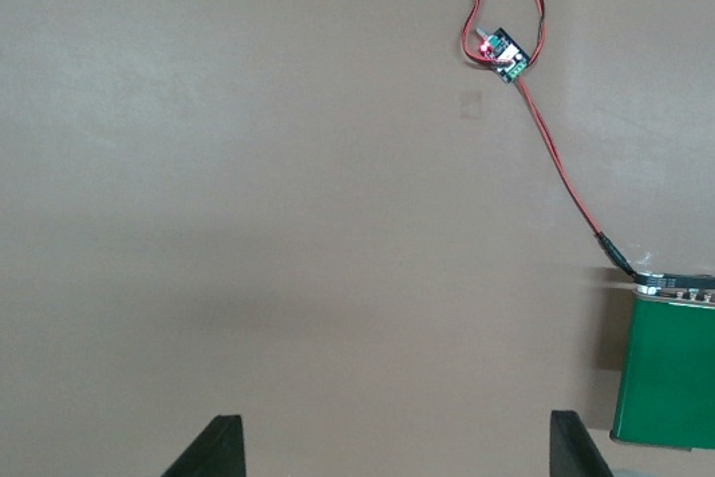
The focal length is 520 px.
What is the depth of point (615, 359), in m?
0.593
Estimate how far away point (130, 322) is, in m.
0.578
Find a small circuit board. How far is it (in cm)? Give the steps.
Position in the image: (498, 47)
Opposite edges: (484, 36), (520, 72)
Apparent size = √((520 − 484)² + (72 − 36)²) = 51 px
True size ≈ 5.4 cm
Depth = focal length × true size / apparent size = 520 × 5.4 / 51 = 55.1 cm
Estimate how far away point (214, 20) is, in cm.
54.5
